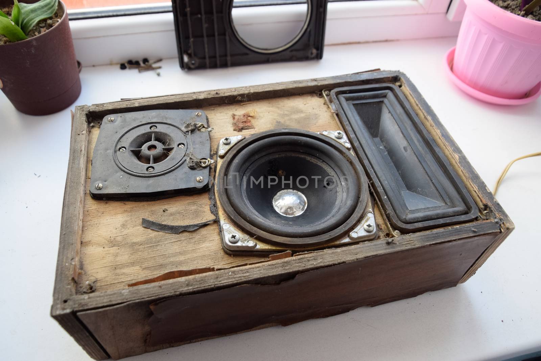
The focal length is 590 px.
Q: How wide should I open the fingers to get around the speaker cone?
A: Around 0.124 m.
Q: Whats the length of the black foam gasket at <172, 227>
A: Around 0.055 m.
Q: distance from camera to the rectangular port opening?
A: Around 0.499 m.
